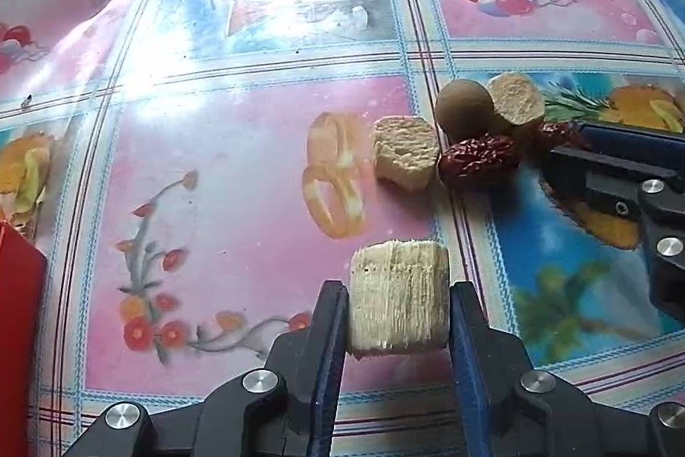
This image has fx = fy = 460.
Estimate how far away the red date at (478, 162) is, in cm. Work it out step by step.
Actual span: about 1.8 cm
Endpoints: (478, 137), (478, 187)
Span in the image = 187 - 137 = 50 px
Depth = focal length * actual span / span in the image = 460 * 1.8 / 50 = 16.6 cm
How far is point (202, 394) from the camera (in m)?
0.124
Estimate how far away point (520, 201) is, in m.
0.164
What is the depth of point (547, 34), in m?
0.211
